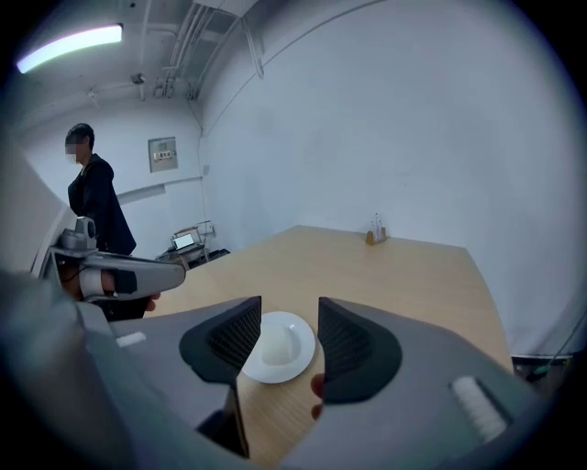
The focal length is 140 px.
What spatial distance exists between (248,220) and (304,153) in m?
0.939

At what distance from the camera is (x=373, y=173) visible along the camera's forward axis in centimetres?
57.6

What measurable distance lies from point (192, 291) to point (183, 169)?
7.332 feet

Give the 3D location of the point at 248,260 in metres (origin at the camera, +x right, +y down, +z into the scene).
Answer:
(-0.195, 0.124, 0.593)

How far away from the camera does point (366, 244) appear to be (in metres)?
0.577

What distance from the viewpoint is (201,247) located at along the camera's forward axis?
168.7 cm

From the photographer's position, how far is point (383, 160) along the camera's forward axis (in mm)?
524

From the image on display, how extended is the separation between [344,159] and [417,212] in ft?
1.433

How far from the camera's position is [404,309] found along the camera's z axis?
0.802 feet

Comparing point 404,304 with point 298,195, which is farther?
point 298,195

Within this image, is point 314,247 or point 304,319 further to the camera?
point 314,247

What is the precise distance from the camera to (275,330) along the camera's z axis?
0.845 ft

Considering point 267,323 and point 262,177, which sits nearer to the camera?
point 267,323

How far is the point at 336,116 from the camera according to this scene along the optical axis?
0.582m

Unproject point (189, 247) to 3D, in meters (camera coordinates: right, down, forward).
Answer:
(-1.438, 0.212, 1.683)

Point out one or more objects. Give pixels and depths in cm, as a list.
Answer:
- plate (302, 350): 21.1 cm

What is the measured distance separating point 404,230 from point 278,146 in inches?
36.75

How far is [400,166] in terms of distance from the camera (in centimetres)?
48.6
